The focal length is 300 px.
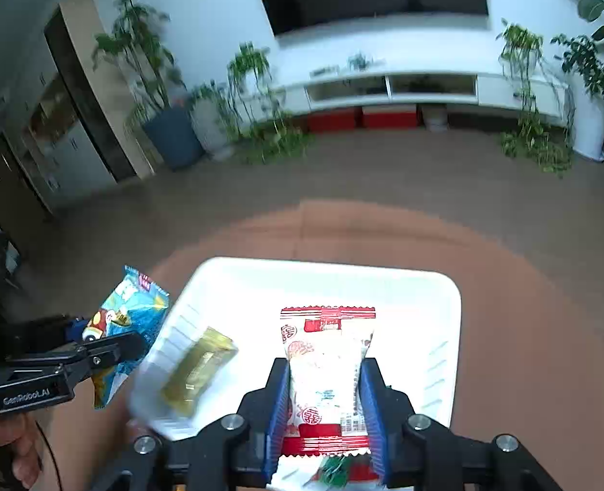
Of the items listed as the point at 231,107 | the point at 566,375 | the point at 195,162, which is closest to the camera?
the point at 566,375

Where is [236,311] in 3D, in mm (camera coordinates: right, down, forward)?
(-69, 67, 301)

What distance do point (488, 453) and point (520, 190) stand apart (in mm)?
1318

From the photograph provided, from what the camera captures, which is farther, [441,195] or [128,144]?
[128,144]

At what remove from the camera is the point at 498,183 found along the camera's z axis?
106.7cm

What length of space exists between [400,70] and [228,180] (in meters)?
1.195

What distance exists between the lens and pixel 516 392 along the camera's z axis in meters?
0.160

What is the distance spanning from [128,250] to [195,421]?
5.729 ft

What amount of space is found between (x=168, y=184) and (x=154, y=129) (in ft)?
1.525

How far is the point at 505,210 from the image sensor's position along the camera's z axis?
3.118 ft

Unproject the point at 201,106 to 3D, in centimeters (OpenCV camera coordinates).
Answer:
(-71.0, -99.6, 185.4)

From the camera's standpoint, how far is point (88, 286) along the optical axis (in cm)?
155.9

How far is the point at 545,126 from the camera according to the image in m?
1.122

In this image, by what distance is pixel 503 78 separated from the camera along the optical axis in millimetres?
1072

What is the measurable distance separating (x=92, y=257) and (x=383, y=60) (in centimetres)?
239.5

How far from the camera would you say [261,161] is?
1.839 metres

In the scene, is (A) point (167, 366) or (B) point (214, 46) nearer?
(A) point (167, 366)

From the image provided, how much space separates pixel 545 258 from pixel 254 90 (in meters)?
1.859

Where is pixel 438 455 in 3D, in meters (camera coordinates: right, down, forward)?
(0.033, 0.050, 0.053)

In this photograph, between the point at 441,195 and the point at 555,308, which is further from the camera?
the point at 441,195

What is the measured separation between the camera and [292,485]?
0.466 ft

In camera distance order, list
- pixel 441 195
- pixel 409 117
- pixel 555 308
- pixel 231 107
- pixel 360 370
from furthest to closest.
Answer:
pixel 231 107
pixel 409 117
pixel 441 195
pixel 555 308
pixel 360 370

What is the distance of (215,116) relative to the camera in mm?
1901
